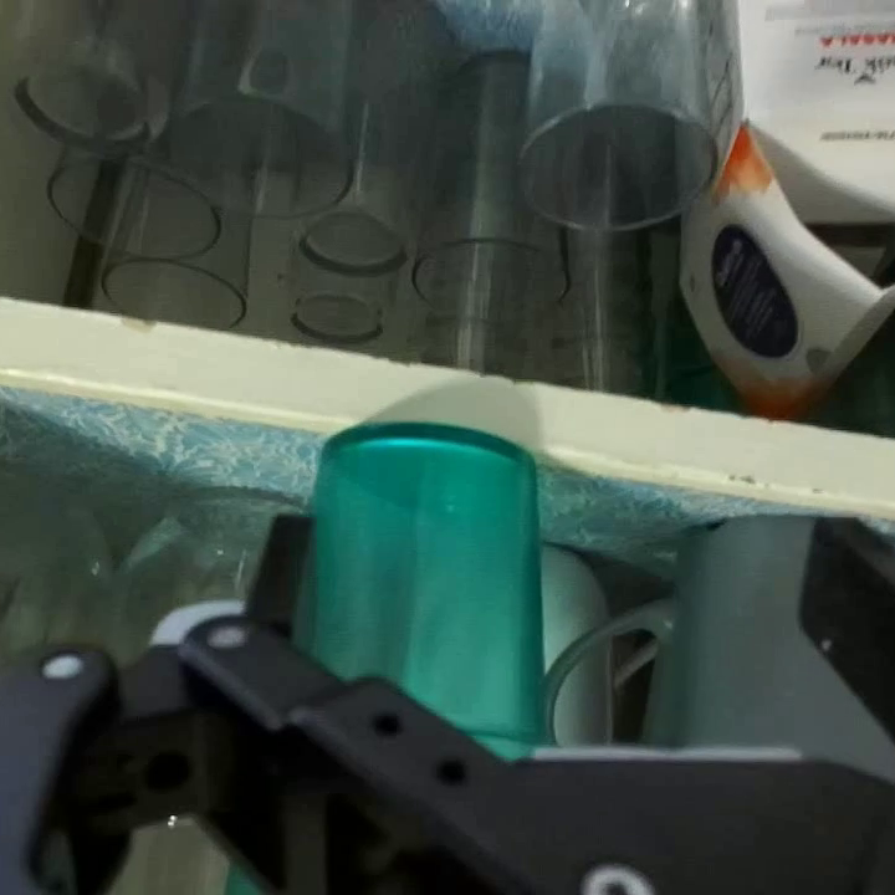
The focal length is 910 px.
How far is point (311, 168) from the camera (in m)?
0.436
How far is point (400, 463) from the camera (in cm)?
24.4
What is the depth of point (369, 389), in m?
0.260
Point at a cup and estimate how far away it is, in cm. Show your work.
Pixel: (617, 157)
Edges: (527, 115), (707, 115)
Size in the image = 707 − 527 = 180 px
Real size ≈ 7.7 cm
Depth = focal length × real size / size in the image = 910 × 7.7 / 180 = 38.9 cm
